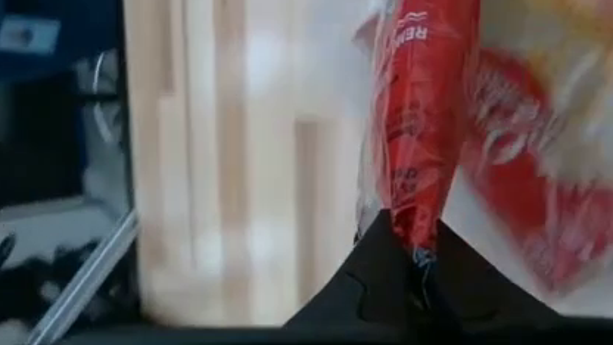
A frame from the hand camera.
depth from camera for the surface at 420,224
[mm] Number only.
91
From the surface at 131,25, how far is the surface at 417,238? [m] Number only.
0.416
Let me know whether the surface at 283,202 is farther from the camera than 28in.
No.
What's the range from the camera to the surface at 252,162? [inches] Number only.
14.2
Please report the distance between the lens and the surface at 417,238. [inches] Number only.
3.4
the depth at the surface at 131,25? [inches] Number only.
17.2
